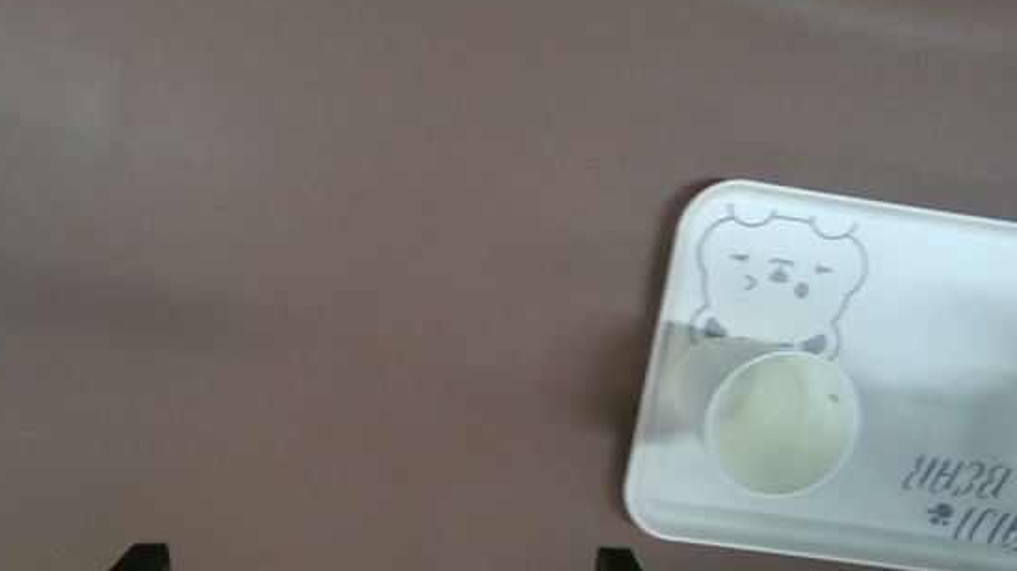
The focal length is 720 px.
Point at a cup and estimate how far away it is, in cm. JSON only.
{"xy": [776, 411], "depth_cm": 40.9}
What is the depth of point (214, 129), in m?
0.410
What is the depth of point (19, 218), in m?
0.417
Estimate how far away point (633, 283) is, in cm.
42.9
